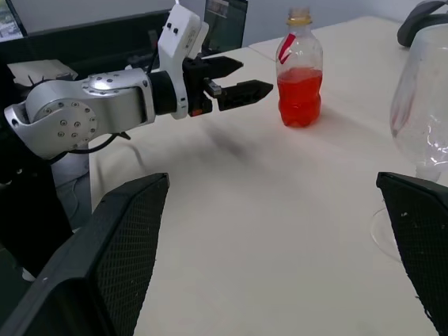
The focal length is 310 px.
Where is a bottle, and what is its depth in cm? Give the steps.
Location: (299, 54)
Opposite edges: (299, 8), (299, 126)
Size in pixels = 126 - 8 = 118 px
Actual size ≈ 15.7 cm
Depth = focal length * actual size / size in pixels = 310 * 15.7 / 118 = 41.2 cm
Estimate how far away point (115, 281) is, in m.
0.064
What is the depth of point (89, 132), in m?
0.321
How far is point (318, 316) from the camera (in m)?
0.241
